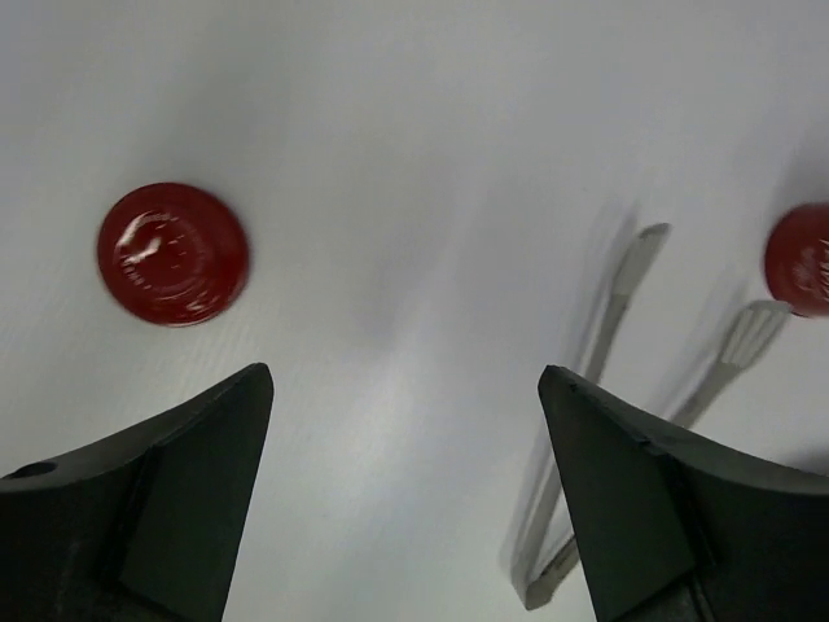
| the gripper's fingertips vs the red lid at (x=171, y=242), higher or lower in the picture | lower |
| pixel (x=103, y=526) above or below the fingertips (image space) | below |
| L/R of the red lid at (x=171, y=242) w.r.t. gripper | left |
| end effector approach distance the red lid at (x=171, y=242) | 13 cm |
